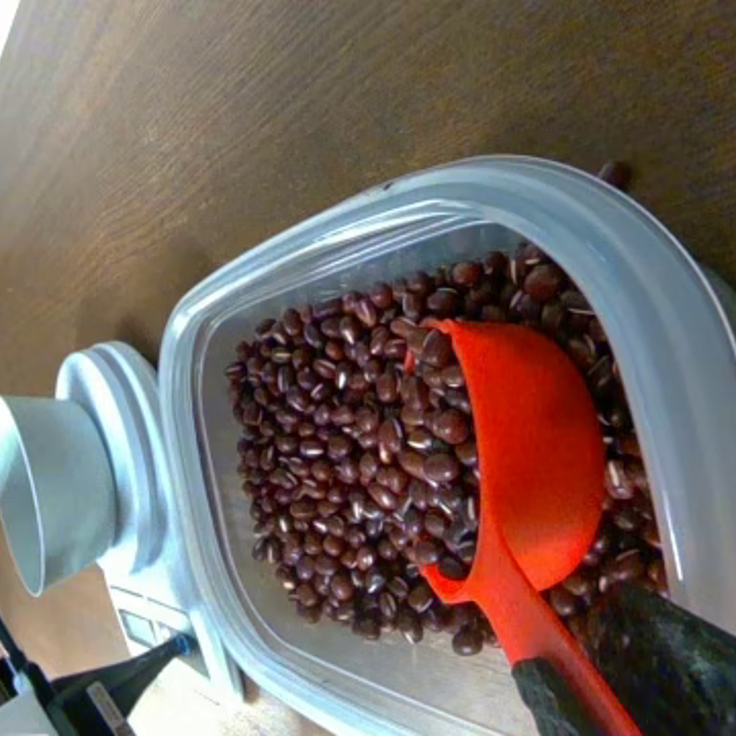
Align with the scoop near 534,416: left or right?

Right

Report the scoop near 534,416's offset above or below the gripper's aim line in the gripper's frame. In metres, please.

0.013 meters up

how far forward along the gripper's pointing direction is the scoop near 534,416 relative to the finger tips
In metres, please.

Approx. 0.034 meters

